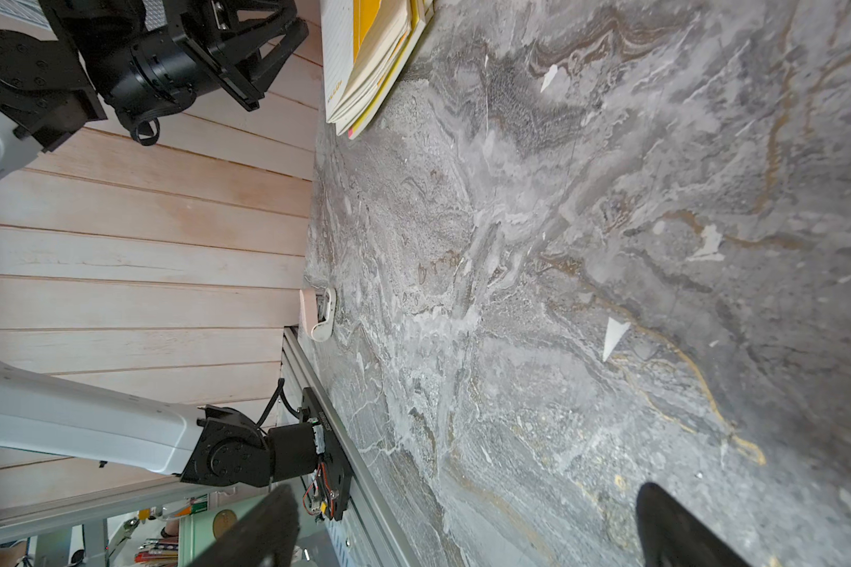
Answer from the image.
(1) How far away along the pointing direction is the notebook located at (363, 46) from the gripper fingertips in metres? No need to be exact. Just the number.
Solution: 0.31
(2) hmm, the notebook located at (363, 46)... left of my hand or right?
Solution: left
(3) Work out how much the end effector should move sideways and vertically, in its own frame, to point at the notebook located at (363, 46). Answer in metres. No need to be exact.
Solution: 0.10 left; 0.14 up
